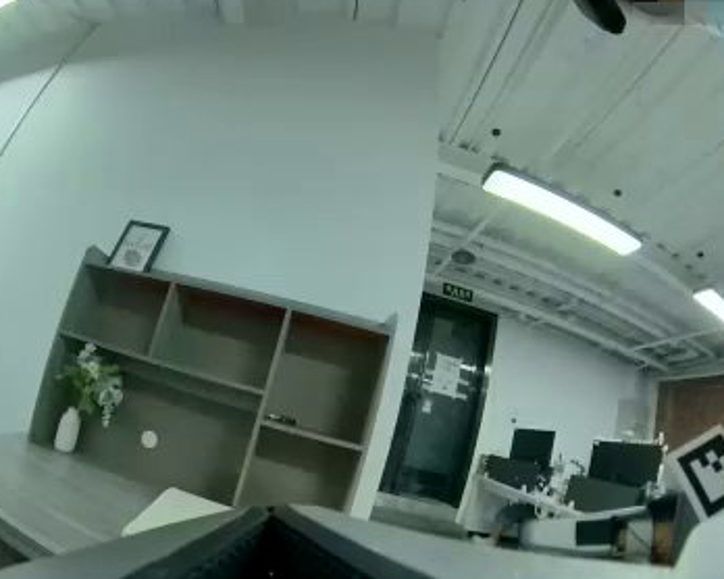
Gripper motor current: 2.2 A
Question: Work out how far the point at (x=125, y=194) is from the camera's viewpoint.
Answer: 35.6 inches

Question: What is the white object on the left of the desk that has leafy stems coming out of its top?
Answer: It is a vase.

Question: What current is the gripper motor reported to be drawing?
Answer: The gripper motor is drawing 2.2 A.

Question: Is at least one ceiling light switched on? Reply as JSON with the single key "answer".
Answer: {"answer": "yes"}

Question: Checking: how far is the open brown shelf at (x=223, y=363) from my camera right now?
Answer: 30.4 inches

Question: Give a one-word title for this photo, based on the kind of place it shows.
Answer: Office

